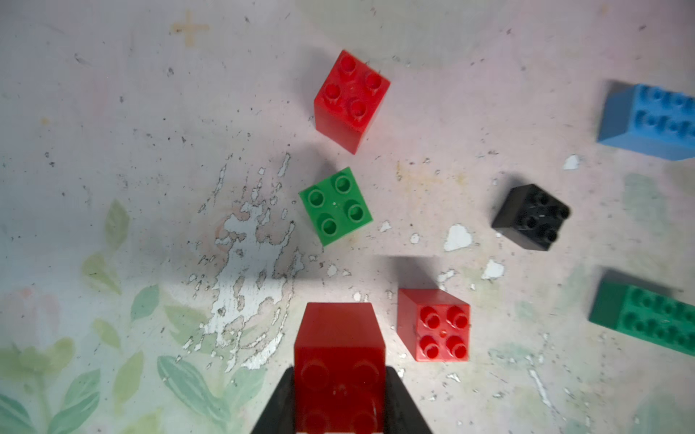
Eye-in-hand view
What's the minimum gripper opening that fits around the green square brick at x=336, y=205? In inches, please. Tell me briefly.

Roughly 1.2 inches.

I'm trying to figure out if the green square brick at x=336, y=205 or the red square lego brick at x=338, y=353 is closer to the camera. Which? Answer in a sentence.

The red square lego brick is nearer the lens.

